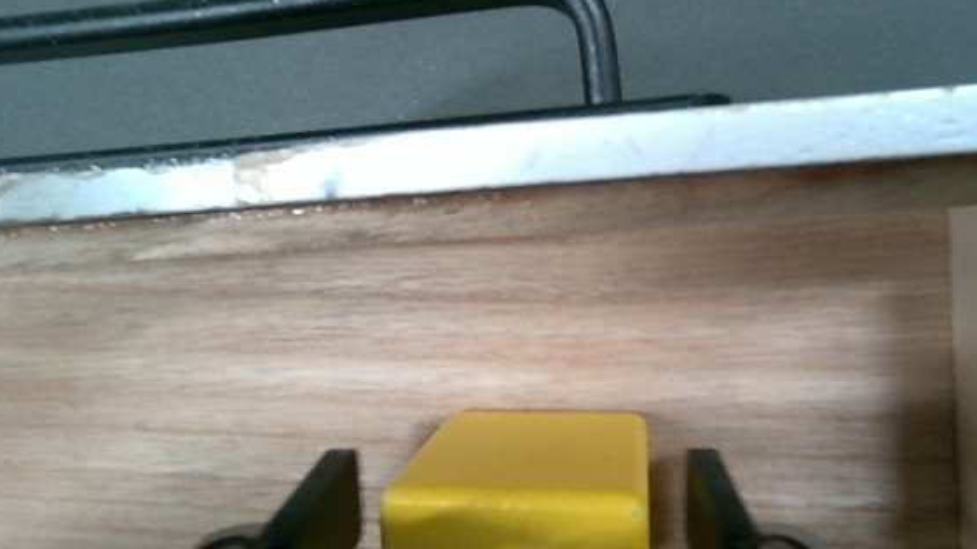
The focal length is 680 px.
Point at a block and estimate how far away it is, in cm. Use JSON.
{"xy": [517, 530], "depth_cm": 12.3}
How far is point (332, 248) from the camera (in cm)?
16.1
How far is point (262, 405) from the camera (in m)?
0.173
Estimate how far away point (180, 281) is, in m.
0.172
